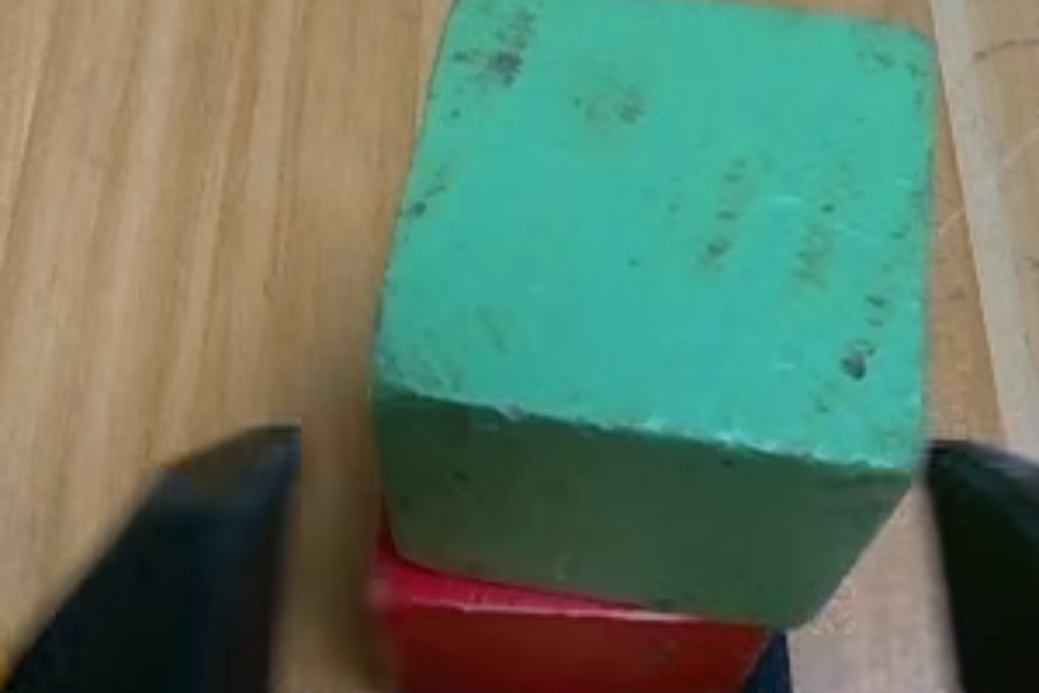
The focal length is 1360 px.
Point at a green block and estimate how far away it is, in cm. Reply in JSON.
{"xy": [649, 369], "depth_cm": 9.2}
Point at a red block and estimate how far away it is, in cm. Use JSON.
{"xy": [465, 639], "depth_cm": 14.1}
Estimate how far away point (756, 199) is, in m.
0.096
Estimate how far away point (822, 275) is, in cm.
9.4
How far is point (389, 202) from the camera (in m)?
0.200
